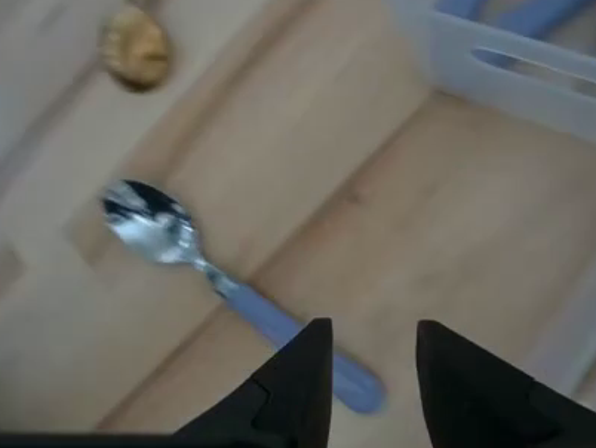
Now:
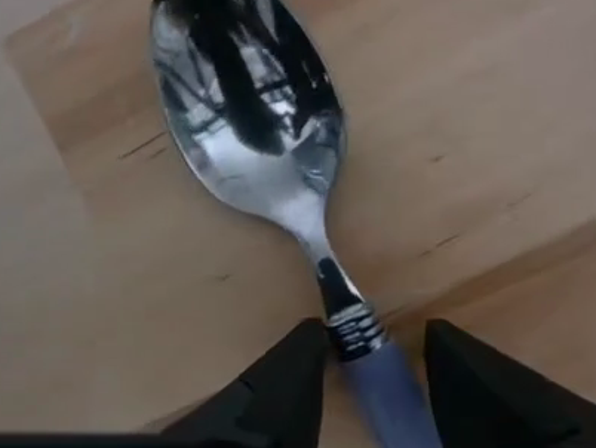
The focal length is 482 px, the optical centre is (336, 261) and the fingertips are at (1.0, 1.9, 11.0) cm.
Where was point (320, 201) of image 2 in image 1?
[191, 250]
